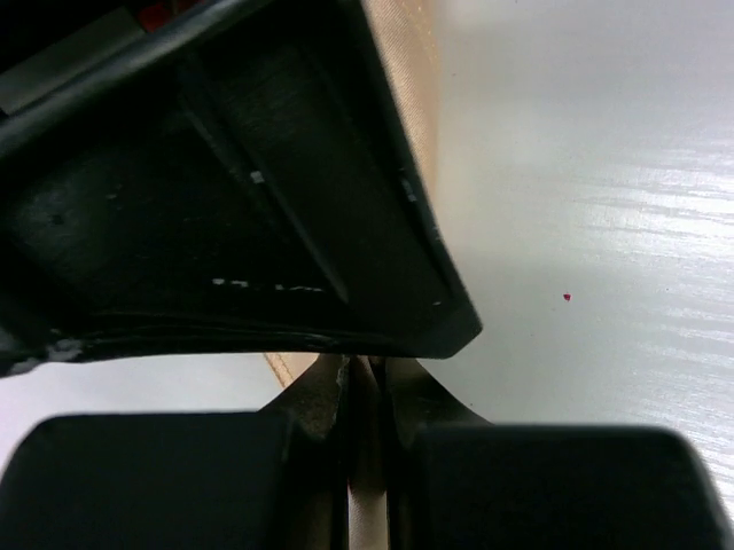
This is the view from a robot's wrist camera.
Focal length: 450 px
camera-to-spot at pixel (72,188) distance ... 6.0 cm
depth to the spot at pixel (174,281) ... 6.9 cm
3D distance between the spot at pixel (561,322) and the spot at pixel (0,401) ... 31.6 cm
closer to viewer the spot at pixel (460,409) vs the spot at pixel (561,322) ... The spot at pixel (460,409)
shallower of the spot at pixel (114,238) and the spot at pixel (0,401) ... The spot at pixel (114,238)
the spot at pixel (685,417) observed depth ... 11.8 cm
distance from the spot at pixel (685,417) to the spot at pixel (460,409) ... 7.6 cm
